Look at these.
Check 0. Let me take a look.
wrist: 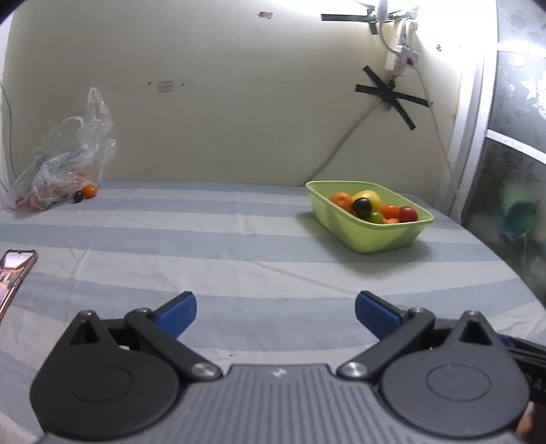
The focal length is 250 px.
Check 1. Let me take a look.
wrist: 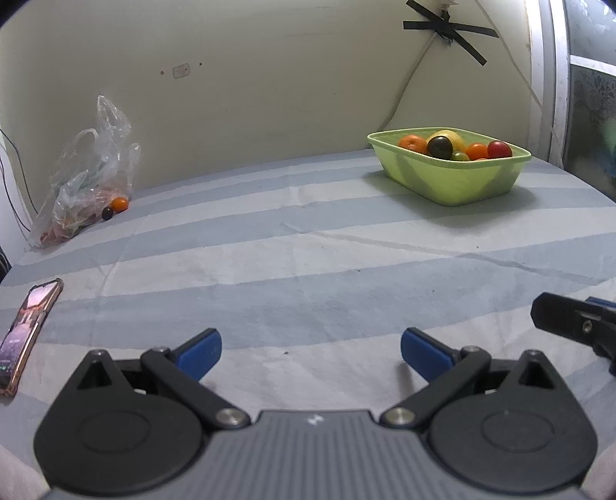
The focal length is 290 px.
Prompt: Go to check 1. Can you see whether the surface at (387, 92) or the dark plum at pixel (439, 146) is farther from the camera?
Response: surface at (387, 92)

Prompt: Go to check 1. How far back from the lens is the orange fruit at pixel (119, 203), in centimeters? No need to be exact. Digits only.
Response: 42

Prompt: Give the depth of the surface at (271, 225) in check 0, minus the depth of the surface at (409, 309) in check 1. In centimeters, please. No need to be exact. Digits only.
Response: 20

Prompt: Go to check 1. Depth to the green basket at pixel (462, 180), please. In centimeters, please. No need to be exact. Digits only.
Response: 24

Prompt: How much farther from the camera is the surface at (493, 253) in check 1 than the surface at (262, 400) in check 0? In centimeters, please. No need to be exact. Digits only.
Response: 15

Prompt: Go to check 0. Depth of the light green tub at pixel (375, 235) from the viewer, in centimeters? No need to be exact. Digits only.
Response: 30

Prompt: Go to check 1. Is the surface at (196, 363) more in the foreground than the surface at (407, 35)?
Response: Yes

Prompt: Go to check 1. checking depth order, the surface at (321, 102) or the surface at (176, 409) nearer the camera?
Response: surface at (176, 409)

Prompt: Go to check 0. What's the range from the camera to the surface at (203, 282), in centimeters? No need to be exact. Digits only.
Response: 25

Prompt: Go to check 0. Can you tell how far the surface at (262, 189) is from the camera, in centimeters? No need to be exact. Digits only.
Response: 53

